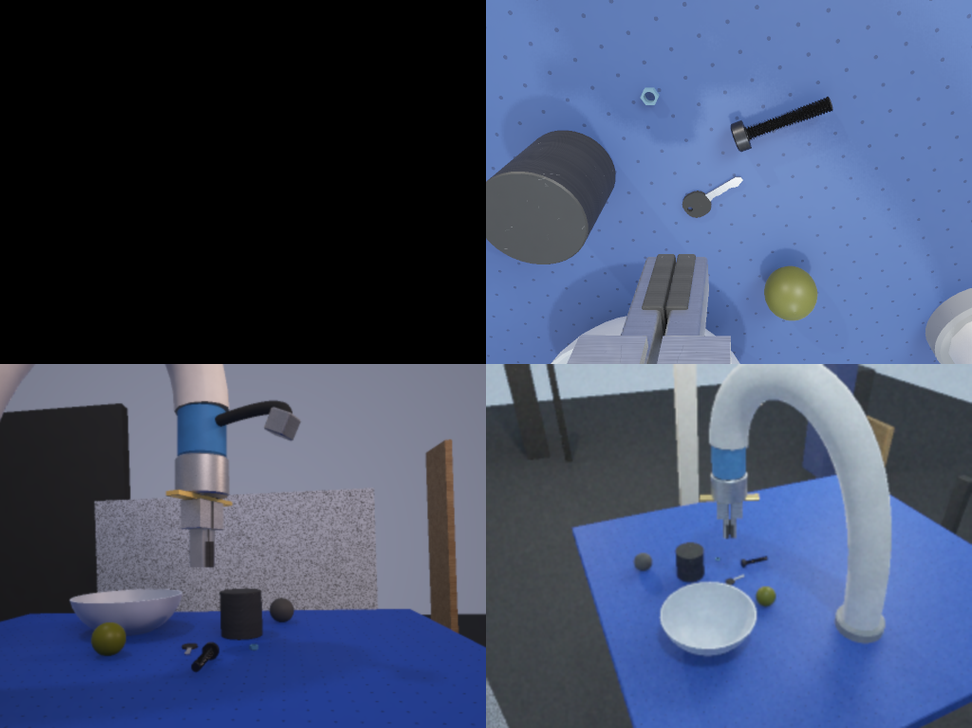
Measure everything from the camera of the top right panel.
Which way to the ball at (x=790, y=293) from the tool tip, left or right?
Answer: right
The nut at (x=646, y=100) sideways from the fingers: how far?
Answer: 3.0 cm left
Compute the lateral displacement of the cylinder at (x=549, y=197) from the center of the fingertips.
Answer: 7.1 cm left
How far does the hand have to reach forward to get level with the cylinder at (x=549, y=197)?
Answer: about 3.6 cm
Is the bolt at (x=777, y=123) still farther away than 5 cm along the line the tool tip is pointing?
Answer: yes
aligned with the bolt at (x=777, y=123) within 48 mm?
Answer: no
